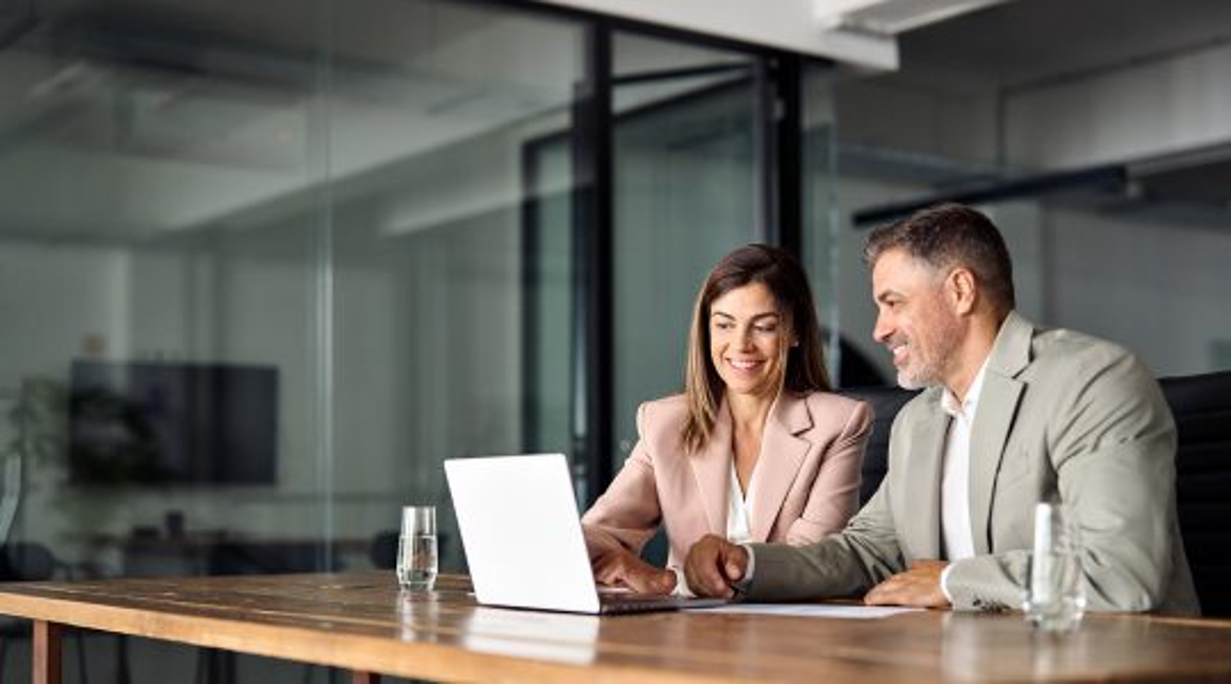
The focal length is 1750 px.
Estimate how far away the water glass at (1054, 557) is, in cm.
194.5
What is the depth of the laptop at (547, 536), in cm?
236.3
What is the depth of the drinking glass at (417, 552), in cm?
288.3
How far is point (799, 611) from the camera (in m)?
2.377
